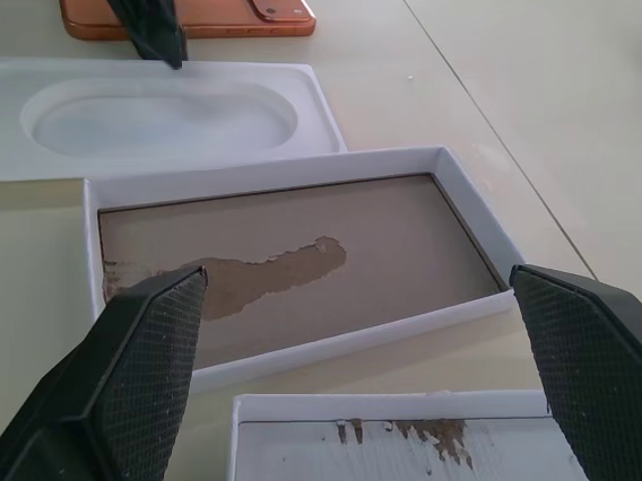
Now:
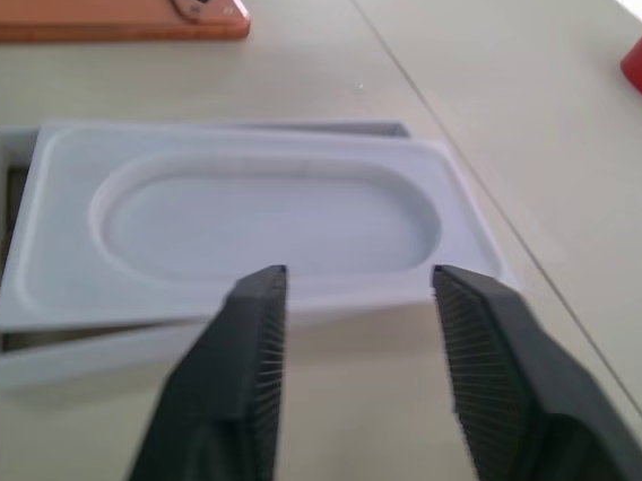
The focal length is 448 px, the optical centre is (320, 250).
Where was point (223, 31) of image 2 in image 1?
[293, 28]
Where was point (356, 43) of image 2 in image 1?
[408, 40]
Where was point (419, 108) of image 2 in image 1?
[463, 97]
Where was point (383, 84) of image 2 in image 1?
[431, 75]
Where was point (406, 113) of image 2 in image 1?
[451, 101]
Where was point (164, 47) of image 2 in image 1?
[244, 42]
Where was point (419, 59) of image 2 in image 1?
[465, 54]
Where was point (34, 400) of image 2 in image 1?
hidden
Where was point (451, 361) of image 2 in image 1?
on the gripper
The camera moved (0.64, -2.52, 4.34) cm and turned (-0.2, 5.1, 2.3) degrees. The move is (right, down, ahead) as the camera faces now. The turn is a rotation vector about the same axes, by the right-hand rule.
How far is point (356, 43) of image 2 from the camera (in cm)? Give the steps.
In image 1: (408, 40)
Lens distortion: small
Without the rotation = (408, 40) rotated by (0.2, -5.1, -2.3) degrees = (359, 38)
Parallax in y = 38 − 43 = -5 px, too small to triangulate
Depth ≈ 33.2 cm
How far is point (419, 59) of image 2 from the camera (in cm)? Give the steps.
In image 1: (465, 54)
Lens distortion: small
Without the rotation = (465, 54) rotated by (0.2, -5.1, -2.3) degrees = (415, 52)
Parallax in y = 52 − 59 = -7 px, too small to triangulate
Depth ≈ 34.3 cm
